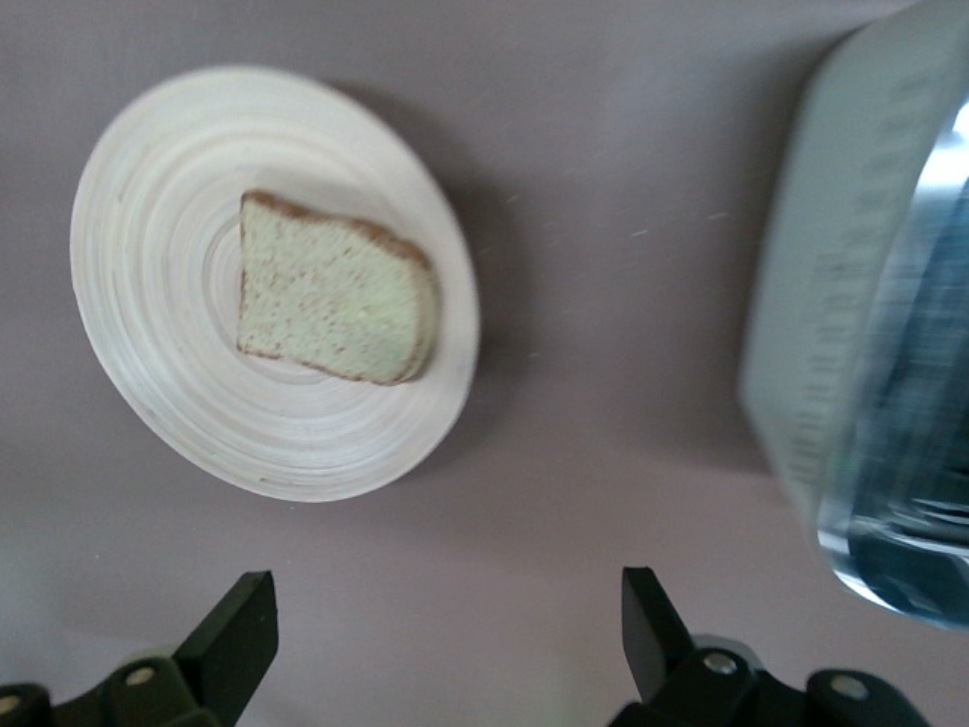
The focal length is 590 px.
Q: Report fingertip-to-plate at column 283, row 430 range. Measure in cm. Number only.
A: 32.7
